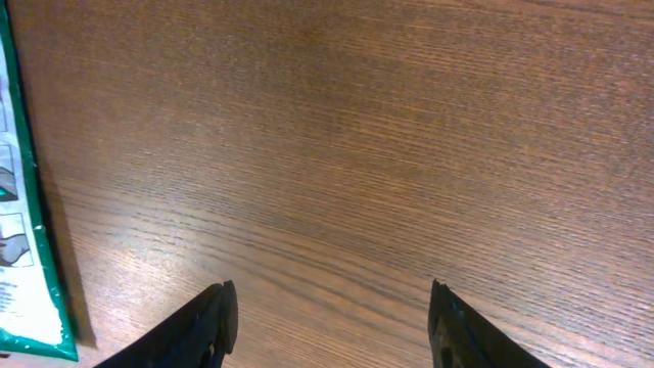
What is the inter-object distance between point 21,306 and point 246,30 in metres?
0.262

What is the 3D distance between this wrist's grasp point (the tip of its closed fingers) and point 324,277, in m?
0.093

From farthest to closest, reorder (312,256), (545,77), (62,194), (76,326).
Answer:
(76,326) > (62,194) > (312,256) > (545,77)

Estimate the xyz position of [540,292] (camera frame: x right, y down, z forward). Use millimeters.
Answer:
(101, 51, 153)

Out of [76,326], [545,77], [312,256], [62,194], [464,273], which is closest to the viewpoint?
[545,77]

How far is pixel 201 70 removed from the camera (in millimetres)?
187

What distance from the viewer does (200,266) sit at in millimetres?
211

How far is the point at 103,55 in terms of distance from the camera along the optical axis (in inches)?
8.12

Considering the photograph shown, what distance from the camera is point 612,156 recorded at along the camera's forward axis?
5.37 inches

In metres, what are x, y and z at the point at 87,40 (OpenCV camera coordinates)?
(-0.150, -0.091, 0.208)

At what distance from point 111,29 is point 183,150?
87 millimetres

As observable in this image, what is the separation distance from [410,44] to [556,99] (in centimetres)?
6.7

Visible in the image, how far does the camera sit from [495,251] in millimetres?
157

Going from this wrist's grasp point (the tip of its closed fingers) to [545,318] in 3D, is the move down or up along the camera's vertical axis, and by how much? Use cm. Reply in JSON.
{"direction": "down", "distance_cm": 2.9}

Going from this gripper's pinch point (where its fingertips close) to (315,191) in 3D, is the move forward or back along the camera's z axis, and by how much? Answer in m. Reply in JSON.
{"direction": "forward", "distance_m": 0.084}

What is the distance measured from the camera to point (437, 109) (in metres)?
0.154

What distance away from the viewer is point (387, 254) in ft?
0.566

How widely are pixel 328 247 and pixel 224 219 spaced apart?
66 mm

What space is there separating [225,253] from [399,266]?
0.104 m

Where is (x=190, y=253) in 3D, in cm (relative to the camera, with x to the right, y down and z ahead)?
(-8.5, 4.5, 21.1)

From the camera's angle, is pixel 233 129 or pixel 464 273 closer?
pixel 464 273

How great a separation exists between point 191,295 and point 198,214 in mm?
57

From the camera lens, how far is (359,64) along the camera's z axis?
16.1 cm

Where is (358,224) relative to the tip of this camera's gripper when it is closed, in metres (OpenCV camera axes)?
(0.018, -0.013, 0.080)

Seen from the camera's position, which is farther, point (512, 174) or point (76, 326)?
point (76, 326)

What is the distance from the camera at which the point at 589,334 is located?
0.150 metres
